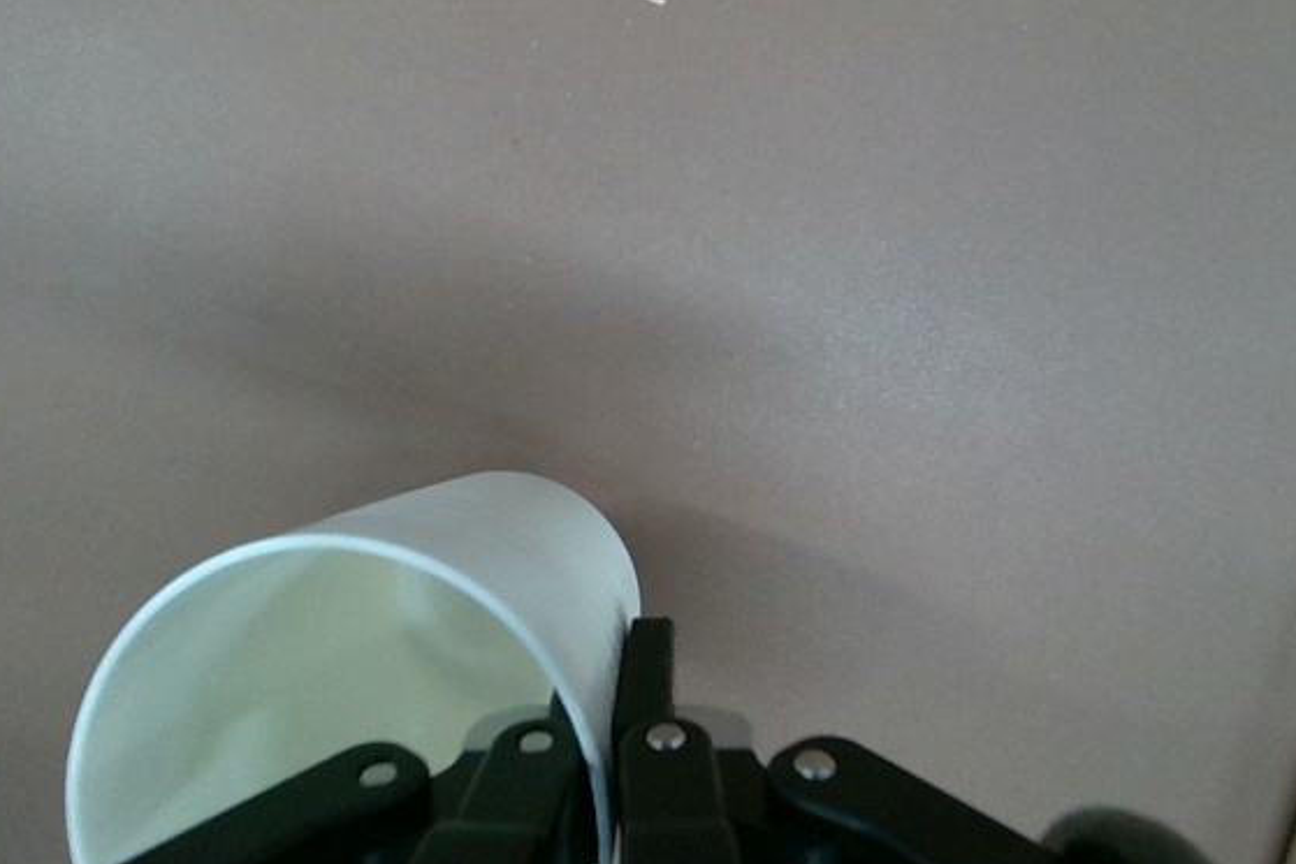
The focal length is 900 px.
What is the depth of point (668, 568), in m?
0.230
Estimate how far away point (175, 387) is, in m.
0.233
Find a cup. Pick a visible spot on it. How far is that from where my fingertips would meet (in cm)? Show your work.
Where the fingertips would meet: at (621, 663), depth ≈ 16.4 cm
Cup: at (434, 610), depth ≈ 19.7 cm
Forward = object depth - fingertip depth = 19.7 - 16.4 = 3.3 cm
Right of the fingertips ≈ -4.3 cm
Down from the fingertips ≈ 0.1 cm
Straight-line distance = √(forward² + right² + down²) = √(3.3² + (-4.3)² + 0.1²) = 5.4 cm
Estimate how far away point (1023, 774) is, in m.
0.228
